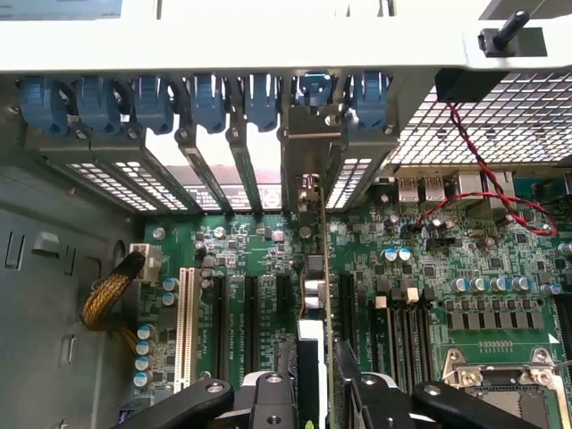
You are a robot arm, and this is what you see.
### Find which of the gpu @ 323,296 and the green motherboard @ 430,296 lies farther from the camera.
the green motherboard

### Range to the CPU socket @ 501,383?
about 21.8 centimeters

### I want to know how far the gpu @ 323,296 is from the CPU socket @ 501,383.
about 14.2 centimeters

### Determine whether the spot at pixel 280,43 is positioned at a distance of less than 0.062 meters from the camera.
no

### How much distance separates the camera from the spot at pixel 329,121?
about 13.9 centimeters

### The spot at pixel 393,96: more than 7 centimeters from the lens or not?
yes

